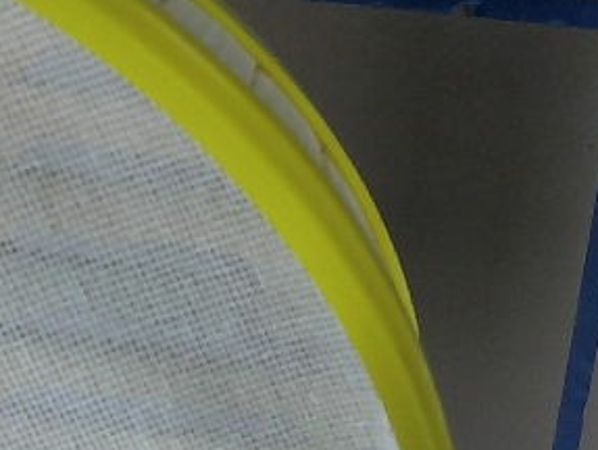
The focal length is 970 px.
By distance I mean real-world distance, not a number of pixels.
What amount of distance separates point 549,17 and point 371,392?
20.6 cm

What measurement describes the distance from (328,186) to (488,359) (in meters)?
0.252

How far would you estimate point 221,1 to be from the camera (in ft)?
1.099

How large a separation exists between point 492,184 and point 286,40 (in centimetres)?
8.9

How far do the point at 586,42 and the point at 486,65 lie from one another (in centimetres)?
3.5

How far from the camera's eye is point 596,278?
0.347 m

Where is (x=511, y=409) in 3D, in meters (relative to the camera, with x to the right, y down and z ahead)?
(0.081, 0.070, 0.366)

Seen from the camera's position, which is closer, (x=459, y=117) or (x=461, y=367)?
(x=459, y=117)

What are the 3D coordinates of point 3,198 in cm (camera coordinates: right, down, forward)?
(-4.6, -0.4, 15.6)

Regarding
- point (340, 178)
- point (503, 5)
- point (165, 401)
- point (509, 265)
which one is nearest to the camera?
point (340, 178)

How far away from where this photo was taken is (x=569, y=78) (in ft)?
1.073

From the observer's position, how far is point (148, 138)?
148 mm

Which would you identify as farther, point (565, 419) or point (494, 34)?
point (565, 419)

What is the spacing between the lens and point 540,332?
1.167 ft

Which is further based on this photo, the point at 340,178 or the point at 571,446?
the point at 571,446

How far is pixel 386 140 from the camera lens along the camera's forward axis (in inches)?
13.46

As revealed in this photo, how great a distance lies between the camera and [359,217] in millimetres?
129

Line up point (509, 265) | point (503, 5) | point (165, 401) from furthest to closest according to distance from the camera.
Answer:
point (509, 265), point (503, 5), point (165, 401)

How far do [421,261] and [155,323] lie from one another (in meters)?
0.204

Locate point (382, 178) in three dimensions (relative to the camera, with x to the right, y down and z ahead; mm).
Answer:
(30, -17, 346)

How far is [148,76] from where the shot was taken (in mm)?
117

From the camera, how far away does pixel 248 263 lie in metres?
0.154

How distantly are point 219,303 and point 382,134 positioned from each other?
194 mm
